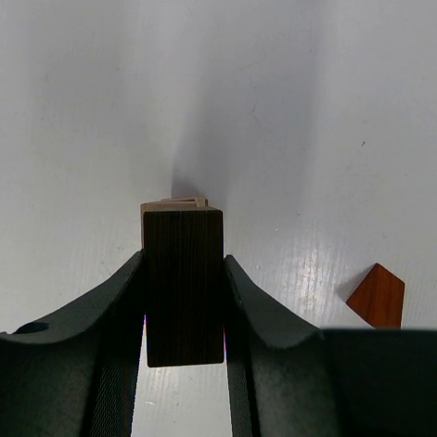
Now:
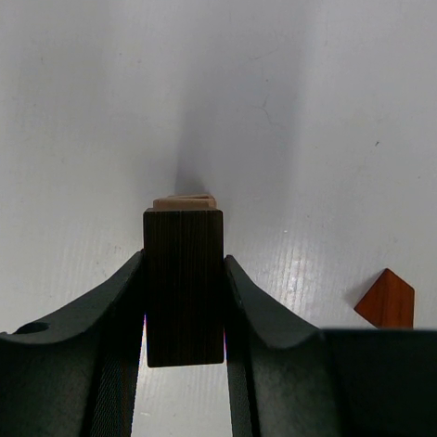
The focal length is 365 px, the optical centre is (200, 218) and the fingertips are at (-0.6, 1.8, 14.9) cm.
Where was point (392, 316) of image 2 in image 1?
[380, 308]
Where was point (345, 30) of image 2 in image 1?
[329, 35]
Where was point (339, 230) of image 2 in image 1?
[329, 227]
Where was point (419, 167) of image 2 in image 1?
[406, 165]
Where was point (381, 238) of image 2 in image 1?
[371, 234]
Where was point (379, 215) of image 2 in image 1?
[368, 212]
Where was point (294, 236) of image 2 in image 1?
[286, 234]
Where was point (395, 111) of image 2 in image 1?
[380, 112]
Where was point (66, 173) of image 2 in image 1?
[73, 179]
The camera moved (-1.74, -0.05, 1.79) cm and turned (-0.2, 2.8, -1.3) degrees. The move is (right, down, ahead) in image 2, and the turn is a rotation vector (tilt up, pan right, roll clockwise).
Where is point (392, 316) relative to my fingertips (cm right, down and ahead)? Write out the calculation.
Match in image 1: (380, 308)
Lens distortion: small
Corrected for the turn = (380, 308) rotated by (0.2, -2.8, 1.3) degrees = (356, 308)
Parallax in x = 356 - 392 = -36 px
Pixels from centre = 356 - 200 = 156 px
Depth = (focal length · move right - pixels from centre · move ahead) / parallax = (365 · (-1.74) - 156 · 1.79) / (-36) = (-635.1 - 279.24) / (-36) = -914.34 / (-36) = 25.4 cm
Right of the camera ≈ 13.6 cm
Down from the camera ≈ 6.9 cm
From the fingertips = (right, down, depth) - fingertips = (13.6, 6.9, 25.4) - (-0.6, 1.8, 14.9) = (14.2, 5.1, 10.5) cm
Between the fingers? no
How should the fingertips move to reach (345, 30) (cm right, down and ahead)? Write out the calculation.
Match in image 1: (329, 35)
Lens distortion: small
Corrected for the turn = (329, 35) rotated by (0.2, -2.8, 1.3) degrees = (314, 39)
Parallax in x = 314 - 345 = -31 px
Pixels from centre = 314 - 200 = 114 px
Depth = (focal length · move right - pixels from centre · move ahead) / parallax = (365 · (-1.74) - 114 · 1.79) / (-31) = (-635.1 - 204.06) / (-31) = -839.16 / (-31) = 27.1 cm
Right of the camera ≈ 11.0 cm
Down from the camera ≈ -14.2 cm
From the fingertips = (right, down, depth) - fingertips = (11.0, -14.2, 27.1) - (-0.6, 1.8, 14.9) = (11.6, -16.0, 12.2) cm
Between the fingers? no
